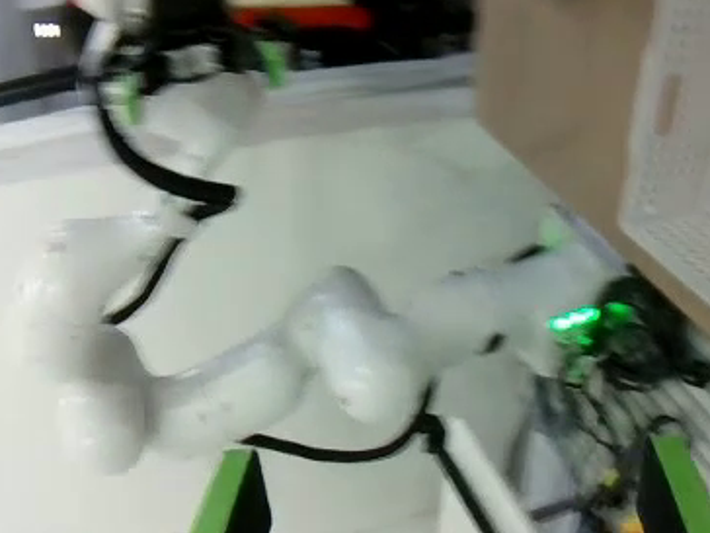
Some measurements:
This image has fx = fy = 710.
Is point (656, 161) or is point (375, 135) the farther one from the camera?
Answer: point (375, 135)
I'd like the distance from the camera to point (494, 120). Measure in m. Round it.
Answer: 0.9 m
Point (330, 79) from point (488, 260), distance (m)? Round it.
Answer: 0.7 m
